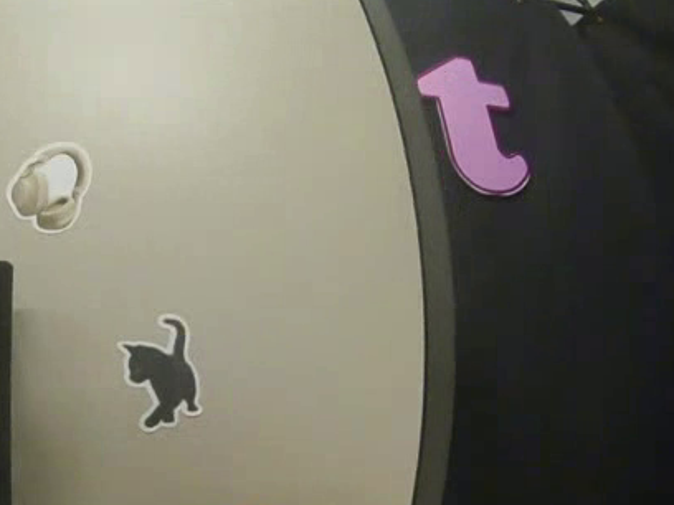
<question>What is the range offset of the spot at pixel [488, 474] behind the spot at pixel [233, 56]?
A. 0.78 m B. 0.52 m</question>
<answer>B.</answer>
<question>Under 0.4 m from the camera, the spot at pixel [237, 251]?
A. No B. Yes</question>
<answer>B.</answer>
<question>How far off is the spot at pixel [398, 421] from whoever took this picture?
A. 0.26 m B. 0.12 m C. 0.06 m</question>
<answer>A.</answer>
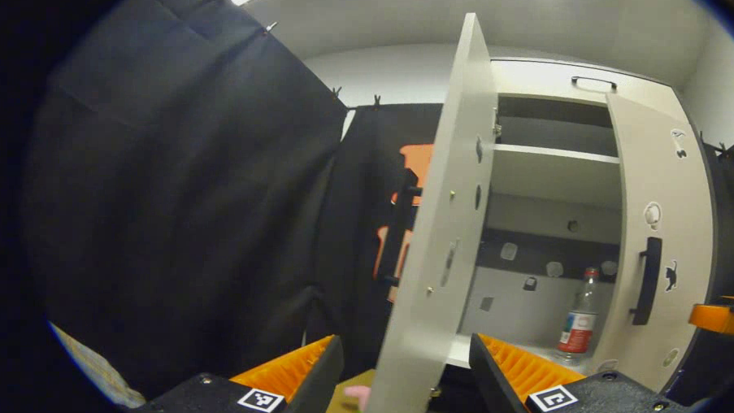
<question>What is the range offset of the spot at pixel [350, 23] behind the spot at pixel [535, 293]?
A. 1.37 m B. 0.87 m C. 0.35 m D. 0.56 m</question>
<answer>A.</answer>
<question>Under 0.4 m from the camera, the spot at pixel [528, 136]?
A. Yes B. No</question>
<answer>B.</answer>
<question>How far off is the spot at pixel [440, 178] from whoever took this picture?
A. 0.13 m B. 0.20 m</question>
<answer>B.</answer>
